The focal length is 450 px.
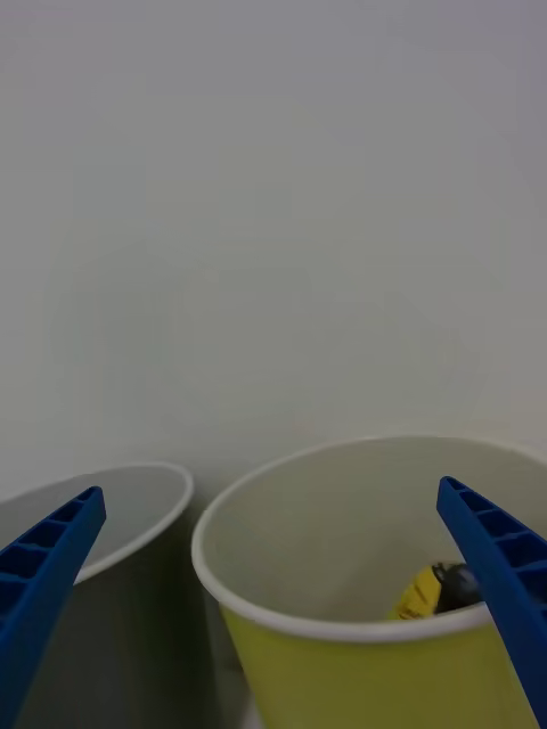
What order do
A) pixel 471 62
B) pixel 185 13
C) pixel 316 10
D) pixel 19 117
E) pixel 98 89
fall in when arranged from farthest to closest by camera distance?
pixel 19 117, pixel 98 89, pixel 185 13, pixel 316 10, pixel 471 62

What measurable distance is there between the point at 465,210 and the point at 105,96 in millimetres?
292

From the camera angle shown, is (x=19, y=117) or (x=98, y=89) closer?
(x=98, y=89)

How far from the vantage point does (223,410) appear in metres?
0.374

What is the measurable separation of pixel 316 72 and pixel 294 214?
0.095 meters

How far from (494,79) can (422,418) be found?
0.737 ft

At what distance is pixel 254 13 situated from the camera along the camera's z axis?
30.9cm

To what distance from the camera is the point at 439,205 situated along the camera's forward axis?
0.294 m

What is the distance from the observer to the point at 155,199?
35.8 cm

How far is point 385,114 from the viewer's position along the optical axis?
0.979ft

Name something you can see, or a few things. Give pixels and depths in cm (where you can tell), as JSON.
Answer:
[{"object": "gray bin", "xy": [103, 535]}, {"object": "yellow-labelled bottle", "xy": [425, 592]}, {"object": "light green bin", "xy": [365, 638], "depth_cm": 15.6}]

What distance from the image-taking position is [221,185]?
13.37 inches

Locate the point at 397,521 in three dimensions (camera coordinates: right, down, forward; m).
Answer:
(0.093, 0.115, 0.330)

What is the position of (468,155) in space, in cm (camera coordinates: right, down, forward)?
(12.7, -13.6, 28.6)

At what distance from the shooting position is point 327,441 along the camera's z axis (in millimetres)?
355

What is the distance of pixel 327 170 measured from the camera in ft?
1.036

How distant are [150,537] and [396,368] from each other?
0.660ft

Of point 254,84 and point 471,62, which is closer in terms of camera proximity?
point 471,62
